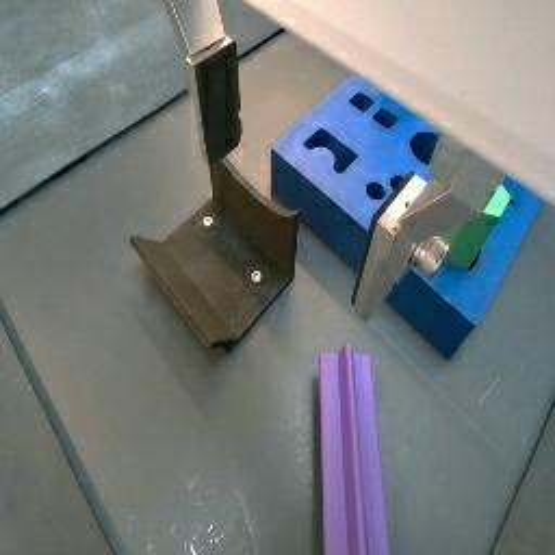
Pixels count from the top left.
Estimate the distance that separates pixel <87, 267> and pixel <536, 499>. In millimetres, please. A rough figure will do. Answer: 417 millimetres
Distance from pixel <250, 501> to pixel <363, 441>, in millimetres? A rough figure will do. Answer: 92 millimetres
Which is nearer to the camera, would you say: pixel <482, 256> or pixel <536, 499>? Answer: pixel <536, 499>
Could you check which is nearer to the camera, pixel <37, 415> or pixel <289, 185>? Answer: pixel <37, 415>
